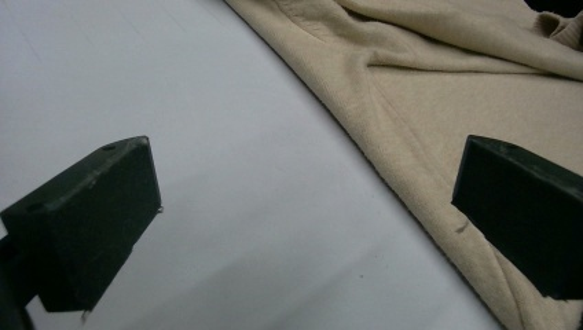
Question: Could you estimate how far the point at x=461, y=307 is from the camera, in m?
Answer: 0.134 m

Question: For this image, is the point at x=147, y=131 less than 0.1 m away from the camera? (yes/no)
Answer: no

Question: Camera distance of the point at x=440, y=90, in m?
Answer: 0.233 m

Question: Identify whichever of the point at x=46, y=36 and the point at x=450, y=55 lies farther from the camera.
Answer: the point at x=450, y=55

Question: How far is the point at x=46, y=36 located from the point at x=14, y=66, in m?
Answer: 0.033 m

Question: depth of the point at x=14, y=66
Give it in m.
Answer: 0.163 m

